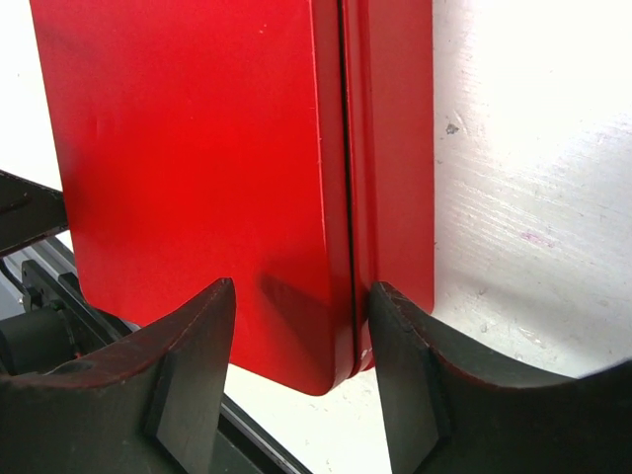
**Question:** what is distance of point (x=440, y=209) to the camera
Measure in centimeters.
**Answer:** 18.9 cm, roughly.

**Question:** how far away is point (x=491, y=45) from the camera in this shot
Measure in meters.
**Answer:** Its depth is about 0.165 m.

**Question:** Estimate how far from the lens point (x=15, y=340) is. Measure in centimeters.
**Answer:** 37.4 cm.

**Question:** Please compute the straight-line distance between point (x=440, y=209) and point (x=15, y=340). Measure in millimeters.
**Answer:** Around 386 mm, point to point.

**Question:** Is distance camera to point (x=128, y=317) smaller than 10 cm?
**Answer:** Nope.

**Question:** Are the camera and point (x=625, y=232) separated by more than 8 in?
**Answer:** Nope.

